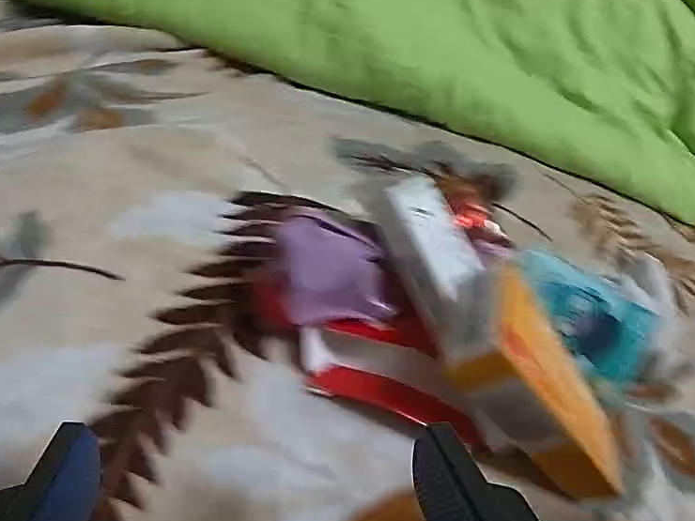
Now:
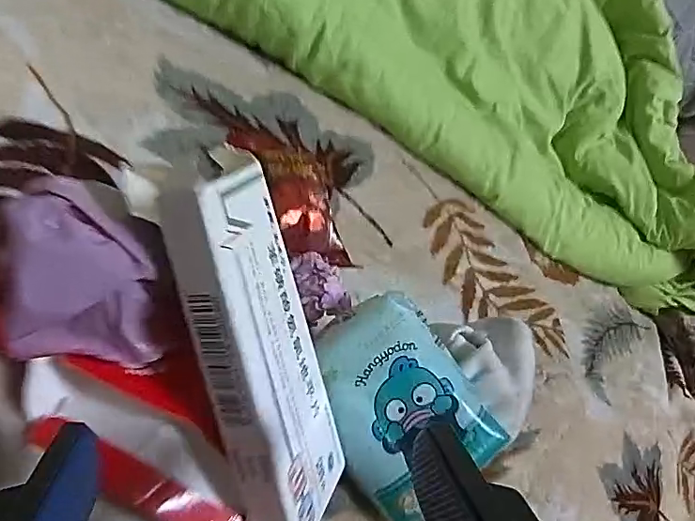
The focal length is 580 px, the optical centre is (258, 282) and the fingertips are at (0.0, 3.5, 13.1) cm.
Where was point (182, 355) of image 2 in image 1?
[409, 307]
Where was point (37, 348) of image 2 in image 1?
[313, 319]
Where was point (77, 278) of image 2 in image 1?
[334, 263]
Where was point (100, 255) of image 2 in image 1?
[344, 246]
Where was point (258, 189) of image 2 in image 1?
[430, 190]
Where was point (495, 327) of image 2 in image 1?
[634, 268]
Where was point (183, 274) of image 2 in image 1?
[399, 245]
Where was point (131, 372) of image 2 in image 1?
[379, 325]
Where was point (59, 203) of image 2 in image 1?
[307, 220]
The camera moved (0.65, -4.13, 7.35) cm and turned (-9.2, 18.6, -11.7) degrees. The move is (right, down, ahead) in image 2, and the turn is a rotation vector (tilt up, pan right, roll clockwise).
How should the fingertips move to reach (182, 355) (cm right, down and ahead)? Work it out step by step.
Match in image 1: (409, 307)
Lens distortion: small
With the camera's turn undone = (409, 307) rotated by (9.2, -18.6, 11.7) degrees = (220, 224)
Shift in y = 224 - 355 = -131 px
Pixels from centre = 224 - 282 = -58 px
Depth = (focal length · move down - pixels from centre · move ahead) / shift = (580 · (-4.13) - (-58) · 7.35) / (-131) = (-2395.4 - (-426.3)) / (-131) = -1969.1 / (-131) = 15.0 cm
Right of the camera = (x - centre x) · depth / focal length = (182 - 258) · 15.0 / 580 = -2.0 cm
Down from the camera = (y - centre y) · depth / focal length = (355 - 282) · 15.0 / 580 = 1.9 cm
Offset = (right, down, depth) - fingertips = (-2.0, 1.9, 15.0) - (0.0, 3.5, 13.1) = (-2.0, -1.6, 1.9) cm
Between the fingers? no
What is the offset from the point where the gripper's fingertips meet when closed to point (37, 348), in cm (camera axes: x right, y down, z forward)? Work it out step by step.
Match in image 1: (313, 319)
Lens distortion: small
With the camera's turn undone = (313, 319) rotated by (9.2, -18.6, 11.7) degrees = (124, 216)
Shift in y = 216 - 348 = -132 px
Pixels from centre = 216 - 282 = -66 px
Depth = (focal length · move down - pixels from centre · move ahead) / shift = (580 · (-4.13) - (-66) · 7.35) / (-132) = (-2395.4 - (-485.1)) / (-132) = -1910.3 / (-132) = 14.5 cm
Right of the camera ≈ -5.9 cm
Down from the camera ≈ 1.8 cm
Offset = (right, down, depth) - fingertips = (-5.9, 1.8, 14.5) - (0.0, 3.5, 13.1) = (-5.9, -1.7, 1.4) cm
Between the fingers? no
